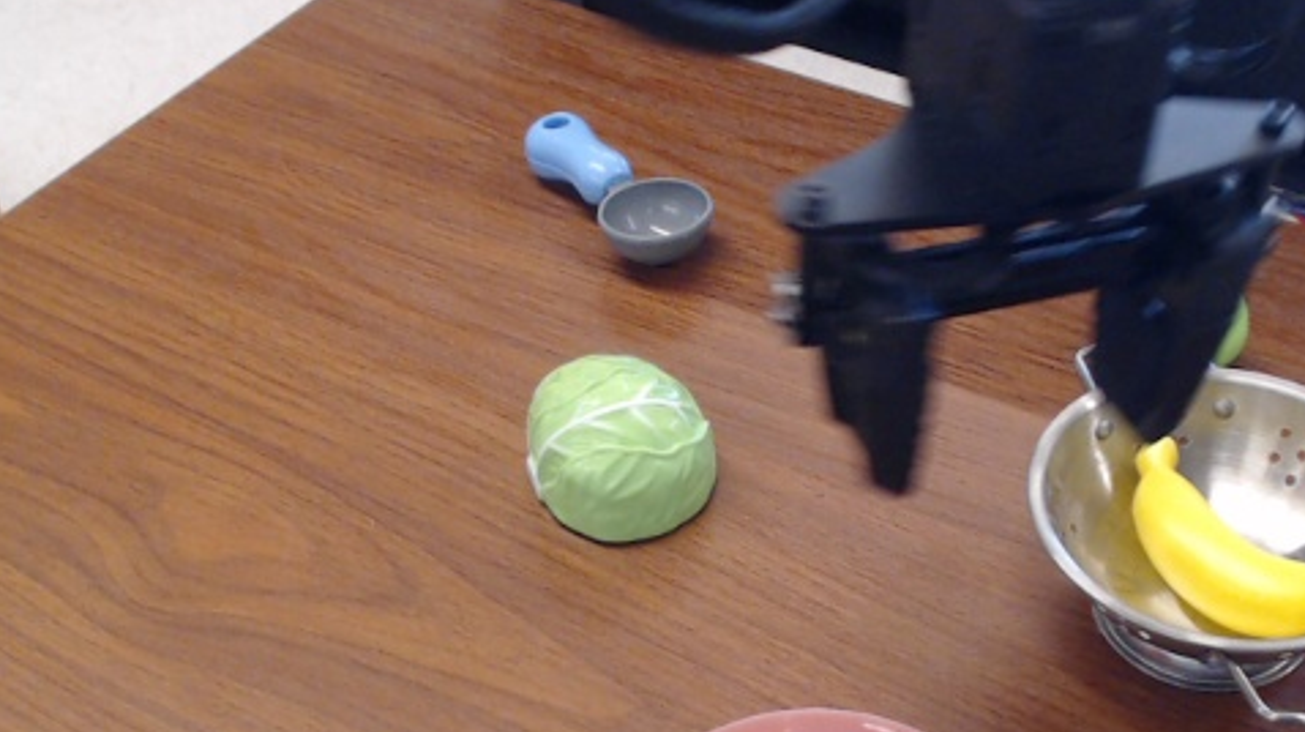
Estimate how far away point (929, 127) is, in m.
0.298
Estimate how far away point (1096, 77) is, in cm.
26.7
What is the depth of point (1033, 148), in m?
0.273
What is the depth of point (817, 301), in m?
0.292
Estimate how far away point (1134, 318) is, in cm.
32.9
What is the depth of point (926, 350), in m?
0.295
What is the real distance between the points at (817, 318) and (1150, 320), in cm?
7.2
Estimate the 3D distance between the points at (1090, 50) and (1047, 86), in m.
0.009
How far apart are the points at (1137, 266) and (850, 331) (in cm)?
5.9
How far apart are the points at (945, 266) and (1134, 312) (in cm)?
5.0
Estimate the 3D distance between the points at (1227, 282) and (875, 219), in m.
0.073
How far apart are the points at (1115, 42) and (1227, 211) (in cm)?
5.6
